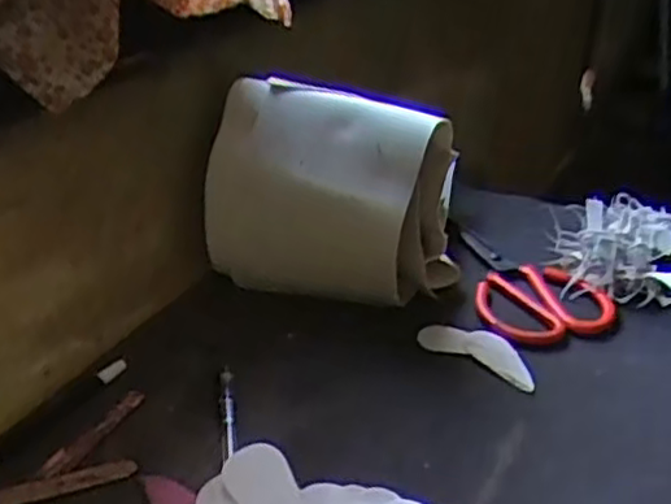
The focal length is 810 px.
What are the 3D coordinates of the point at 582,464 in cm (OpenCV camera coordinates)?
(14.5, 12.5, 48.0)

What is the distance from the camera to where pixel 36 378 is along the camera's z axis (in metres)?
0.532

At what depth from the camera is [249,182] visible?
0.607 m

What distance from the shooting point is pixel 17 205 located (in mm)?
482

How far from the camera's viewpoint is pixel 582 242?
65.7cm

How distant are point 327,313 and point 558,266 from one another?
0.637 ft

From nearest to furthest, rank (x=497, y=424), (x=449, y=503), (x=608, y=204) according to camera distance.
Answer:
(x=449, y=503) → (x=497, y=424) → (x=608, y=204)

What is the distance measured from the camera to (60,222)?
1.708 feet

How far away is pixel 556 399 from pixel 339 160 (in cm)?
21.8

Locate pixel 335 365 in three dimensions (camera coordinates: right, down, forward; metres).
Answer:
(0.000, 0.080, 0.567)

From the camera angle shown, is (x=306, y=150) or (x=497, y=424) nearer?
(x=497, y=424)

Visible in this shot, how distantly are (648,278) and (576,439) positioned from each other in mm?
174

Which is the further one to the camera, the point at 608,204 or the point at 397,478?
the point at 608,204

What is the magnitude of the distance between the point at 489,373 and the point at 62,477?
0.934ft

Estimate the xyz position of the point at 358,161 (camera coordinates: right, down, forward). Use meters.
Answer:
(0.016, -0.064, 0.571)

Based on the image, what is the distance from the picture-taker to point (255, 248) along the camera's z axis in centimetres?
62.5

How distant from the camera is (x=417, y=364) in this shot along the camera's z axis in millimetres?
567

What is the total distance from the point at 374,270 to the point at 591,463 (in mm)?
207

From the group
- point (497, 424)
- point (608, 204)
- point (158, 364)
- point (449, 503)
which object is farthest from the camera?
point (608, 204)

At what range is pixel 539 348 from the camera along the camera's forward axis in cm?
58.4

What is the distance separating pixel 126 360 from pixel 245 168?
0.166m

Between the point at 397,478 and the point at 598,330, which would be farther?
the point at 598,330

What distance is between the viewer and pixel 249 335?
0.594 m
